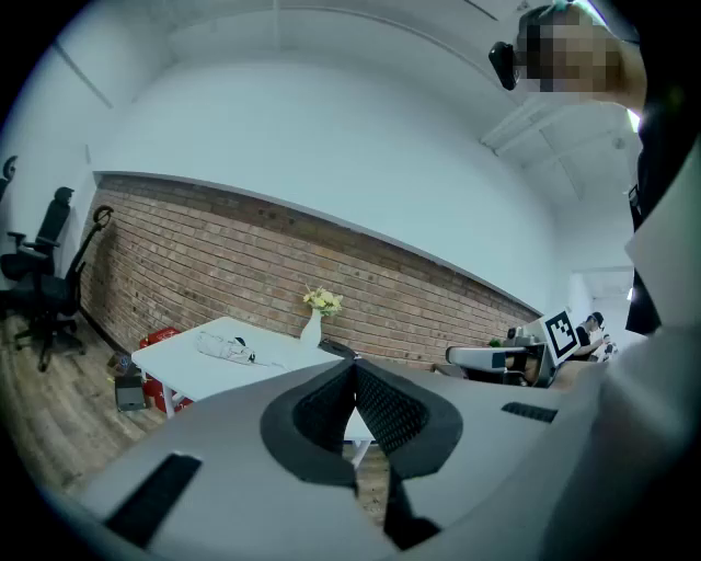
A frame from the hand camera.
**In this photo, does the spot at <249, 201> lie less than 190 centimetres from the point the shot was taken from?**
Yep.

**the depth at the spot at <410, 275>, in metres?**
Around 1.005 metres.

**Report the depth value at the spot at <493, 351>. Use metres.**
Around 0.160 metres.

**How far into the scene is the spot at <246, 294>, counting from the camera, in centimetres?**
Around 81.3 centimetres.

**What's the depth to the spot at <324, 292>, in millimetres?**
Around 829 millimetres.

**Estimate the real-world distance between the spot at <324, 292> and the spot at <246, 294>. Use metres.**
Around 0.434 metres.

